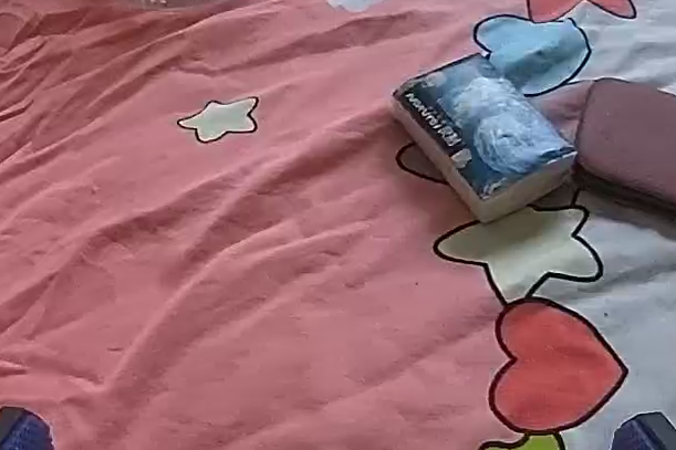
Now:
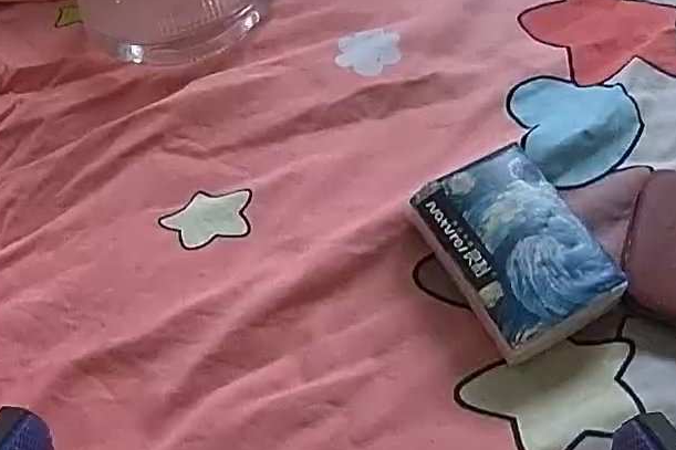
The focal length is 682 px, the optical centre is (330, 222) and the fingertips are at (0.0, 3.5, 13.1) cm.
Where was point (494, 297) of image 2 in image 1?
[464, 160]
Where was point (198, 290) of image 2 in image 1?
[212, 171]
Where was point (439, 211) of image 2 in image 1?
[417, 99]
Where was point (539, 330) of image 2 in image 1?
[503, 184]
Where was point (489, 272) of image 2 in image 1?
[459, 142]
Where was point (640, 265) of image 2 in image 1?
[588, 145]
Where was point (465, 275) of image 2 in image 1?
[439, 146]
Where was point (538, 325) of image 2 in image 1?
[502, 181]
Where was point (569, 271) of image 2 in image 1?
[526, 141]
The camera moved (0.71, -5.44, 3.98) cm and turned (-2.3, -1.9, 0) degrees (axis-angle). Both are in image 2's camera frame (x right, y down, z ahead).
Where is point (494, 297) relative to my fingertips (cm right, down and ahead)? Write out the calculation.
Same point in image 1: (464, 160)
Lens distortion: small
With the camera's turn undone = (464, 160) rotated by (2.3, 1.9, 0) degrees = (488, 132)
Disparity in y = 132 - 297 = -165 px
Pixels from centre = 132 - 222 = -90 px
Depth = (focal length * move down - pixels from centre * move ahead) / disparity = (682 * (-5.44) - (-90) * 3.98) / (-165) = (-3710.08 - (-358.2)) / (-165) = -3351.88 / (-165) = 20.3 cm
Right of the camera = (x - centre x) * depth / focal length = (494 - 330) * 20.3 / 682 = 4.9 cm
Down from the camera = (y - centre y) * depth / focal length = (297 - 222) * 20.3 / 682 = 2.2 cm
Offset = (right, down, depth) - fingertips = (4.9, 2.2, 20.3) - (0.0, 3.5, 13.1) = (4.9, -1.3, 7.2) cm
Between the fingers? no
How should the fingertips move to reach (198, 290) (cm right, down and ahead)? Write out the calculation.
Same point in image 1: (212, 171)
Lens distortion: small
With the camera's turn undone = (212, 171) rotated by (2.3, 1.9, 0) degrees = (235, 144)
Disparity in y = 144 - 290 = -146 px
Pixels from centre = 144 - 222 = -78 px
Depth = (focal length * move down - pixels from centre * move ahead) / disparity = (682 * (-5.44) - (-78) * 3.98) / (-146) = (-3710.08 - (-310.44)) / (-146) = -3399.64 / (-146) = 23.3 cm
Right of the camera = (x - centre x) * depth / focal length = (198 - 330) * 23.3 / 682 = -4.5 cm
Down from the camera = (y - centre y) * depth / focal length = (290 - 222) * 23.3 / 682 = 2.3 cm
Offset = (right, down, depth) - fingertips = (-4.5, 2.3, 23.3) - (0.0, 3.5, 13.1) = (-4.5, -1.2, 10.2) cm
Between the fingers? no
